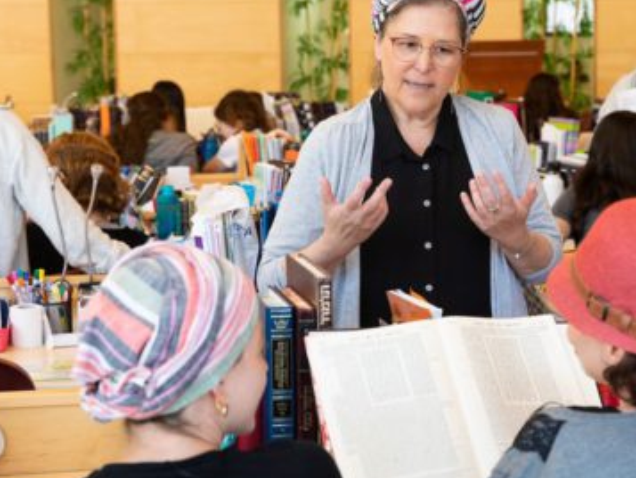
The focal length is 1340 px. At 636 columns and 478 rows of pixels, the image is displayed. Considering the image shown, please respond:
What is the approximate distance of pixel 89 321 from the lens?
65.0 inches

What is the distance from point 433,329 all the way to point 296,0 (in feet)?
35.4

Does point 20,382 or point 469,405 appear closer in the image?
point 469,405

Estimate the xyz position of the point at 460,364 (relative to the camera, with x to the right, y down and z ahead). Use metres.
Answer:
(0.25, 0.22, 2.32)

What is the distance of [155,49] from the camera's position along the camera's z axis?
12808mm

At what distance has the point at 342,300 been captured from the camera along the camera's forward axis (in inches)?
112

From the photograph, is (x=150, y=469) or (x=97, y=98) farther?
(x=97, y=98)

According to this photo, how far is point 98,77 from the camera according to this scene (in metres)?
13.0

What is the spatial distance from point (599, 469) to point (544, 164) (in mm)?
5155

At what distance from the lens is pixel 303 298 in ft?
8.18

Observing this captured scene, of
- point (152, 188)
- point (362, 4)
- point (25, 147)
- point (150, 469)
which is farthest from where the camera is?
point (362, 4)

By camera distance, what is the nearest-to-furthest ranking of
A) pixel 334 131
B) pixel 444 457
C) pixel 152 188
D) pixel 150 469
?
pixel 150 469
pixel 444 457
pixel 334 131
pixel 152 188

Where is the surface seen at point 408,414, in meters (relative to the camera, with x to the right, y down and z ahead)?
(0.15, 0.30, 2.26)

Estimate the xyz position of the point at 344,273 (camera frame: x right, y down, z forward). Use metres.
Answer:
(0.06, 0.07, 2.84)

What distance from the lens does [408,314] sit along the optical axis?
2480 millimetres

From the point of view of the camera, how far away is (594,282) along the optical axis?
1.86 metres

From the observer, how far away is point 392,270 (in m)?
2.88

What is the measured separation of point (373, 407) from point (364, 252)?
663 millimetres

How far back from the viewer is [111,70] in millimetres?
13019

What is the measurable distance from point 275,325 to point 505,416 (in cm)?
43

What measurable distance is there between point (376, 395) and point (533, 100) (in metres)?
6.38

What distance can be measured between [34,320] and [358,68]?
9002 millimetres

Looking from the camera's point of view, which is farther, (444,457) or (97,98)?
(97,98)
